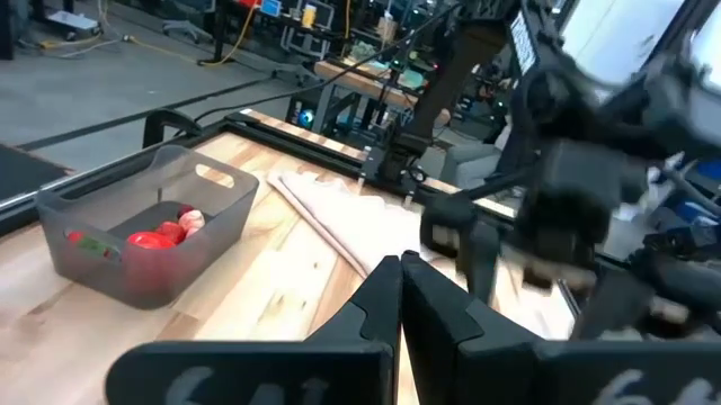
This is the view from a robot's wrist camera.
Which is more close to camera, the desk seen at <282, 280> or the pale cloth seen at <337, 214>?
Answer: the desk
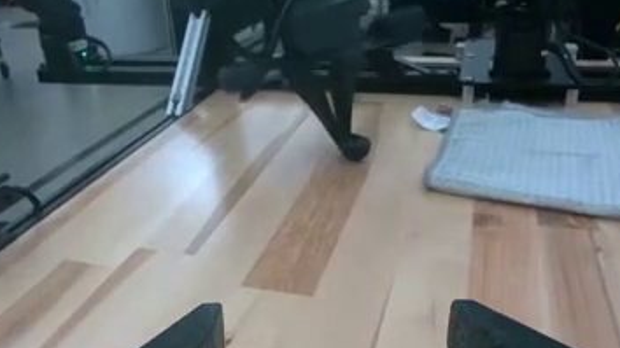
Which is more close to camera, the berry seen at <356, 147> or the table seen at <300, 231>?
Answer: the table
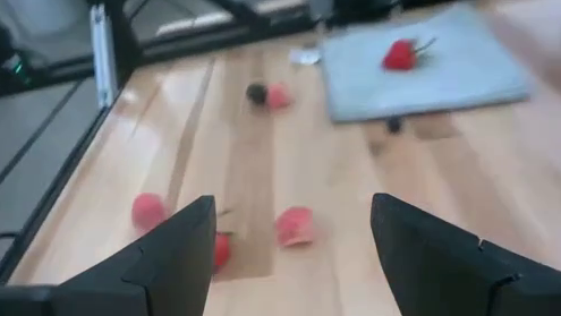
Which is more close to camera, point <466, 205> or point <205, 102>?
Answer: point <466, 205>
